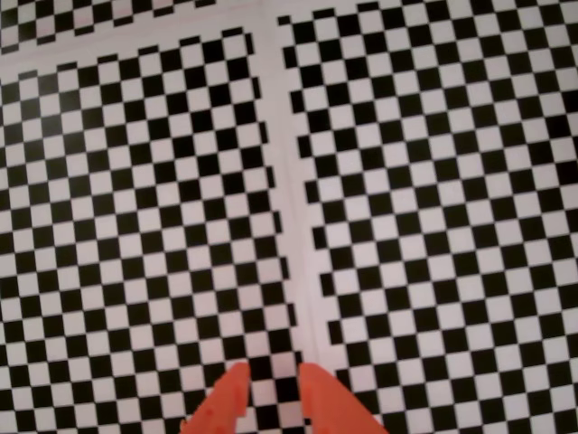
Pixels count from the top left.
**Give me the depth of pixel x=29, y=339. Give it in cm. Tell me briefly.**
Maybe 8.9cm.

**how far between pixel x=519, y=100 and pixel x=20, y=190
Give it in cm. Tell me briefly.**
Just about 14.3cm.

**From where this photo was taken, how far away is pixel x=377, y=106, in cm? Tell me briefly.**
The camera is 8.7cm from pixel x=377, y=106.

